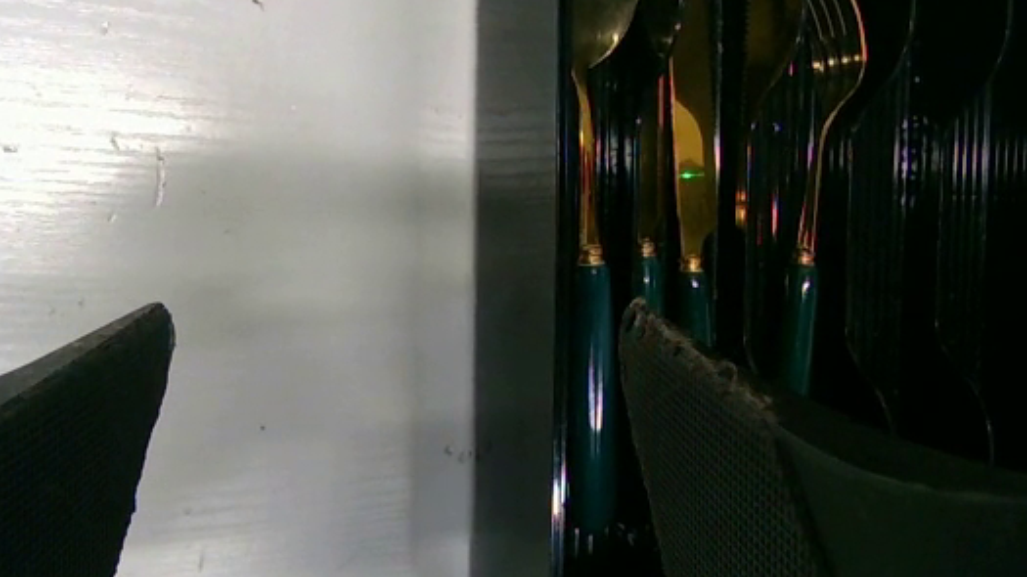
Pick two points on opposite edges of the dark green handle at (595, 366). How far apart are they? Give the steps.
Actual span ~ 8.1 cm
Edge pixels: (591, 535), (599, 265)
Apparent span = sqrt((599 - 591)**2 + (535 - 265)**2) = 270 px
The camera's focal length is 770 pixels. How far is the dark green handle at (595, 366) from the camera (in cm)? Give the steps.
Distance from the camera = focal length * actual span / apparent span = 770 * 8.1 / 270 = 23.1 cm
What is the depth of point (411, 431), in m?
0.226
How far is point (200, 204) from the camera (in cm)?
20.3
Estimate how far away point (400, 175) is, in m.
0.221
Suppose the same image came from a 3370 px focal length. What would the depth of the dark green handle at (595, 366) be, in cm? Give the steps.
Distance from the camera = focal length * actual span / apparent span = 3370 * 8.1 / 270 = 101.1 cm
